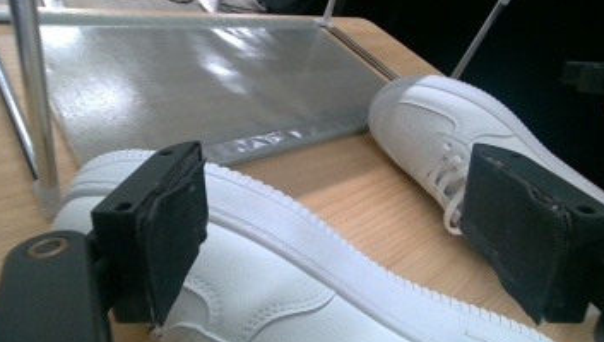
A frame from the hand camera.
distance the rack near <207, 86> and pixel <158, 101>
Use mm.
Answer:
Around 62 mm.
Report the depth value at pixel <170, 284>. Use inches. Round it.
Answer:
Around 3 in.
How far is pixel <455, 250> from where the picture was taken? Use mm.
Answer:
Around 342 mm.
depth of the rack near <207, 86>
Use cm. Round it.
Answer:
Around 40 cm.
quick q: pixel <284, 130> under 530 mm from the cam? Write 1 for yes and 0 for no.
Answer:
1
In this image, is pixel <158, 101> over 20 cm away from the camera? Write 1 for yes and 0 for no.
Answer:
1
